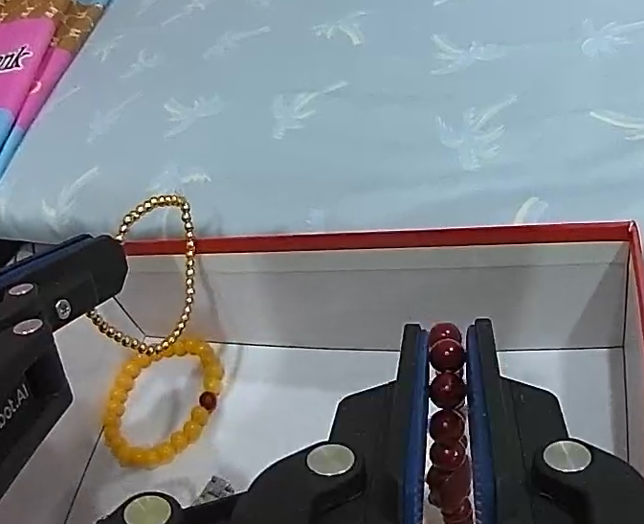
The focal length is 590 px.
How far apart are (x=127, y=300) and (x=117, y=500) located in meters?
0.091

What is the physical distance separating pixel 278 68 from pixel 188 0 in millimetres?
237

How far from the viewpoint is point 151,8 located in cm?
55.3

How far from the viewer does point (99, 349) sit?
0.296m

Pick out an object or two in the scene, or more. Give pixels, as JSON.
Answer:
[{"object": "gold bead bracelet", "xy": [160, 273]}, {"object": "orange bracelet", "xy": [165, 402]}]

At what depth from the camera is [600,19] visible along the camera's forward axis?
295 millimetres

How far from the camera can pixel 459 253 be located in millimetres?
186

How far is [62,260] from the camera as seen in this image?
16.0 centimetres

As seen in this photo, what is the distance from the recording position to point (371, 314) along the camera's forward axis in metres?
0.222

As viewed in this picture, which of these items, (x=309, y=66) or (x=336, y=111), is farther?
(x=309, y=66)

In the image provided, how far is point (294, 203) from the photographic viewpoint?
0.269 metres

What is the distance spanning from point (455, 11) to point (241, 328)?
0.241 metres

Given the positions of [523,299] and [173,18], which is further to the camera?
[173,18]

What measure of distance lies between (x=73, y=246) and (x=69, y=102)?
0.339 m

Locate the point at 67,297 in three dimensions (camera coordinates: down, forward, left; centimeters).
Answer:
(1.1, 14.9, 6.9)

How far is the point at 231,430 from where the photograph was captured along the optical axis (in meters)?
0.238

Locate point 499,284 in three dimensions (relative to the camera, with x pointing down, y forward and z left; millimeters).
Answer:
(8, 192, -59)

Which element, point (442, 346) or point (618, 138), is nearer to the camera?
point (442, 346)
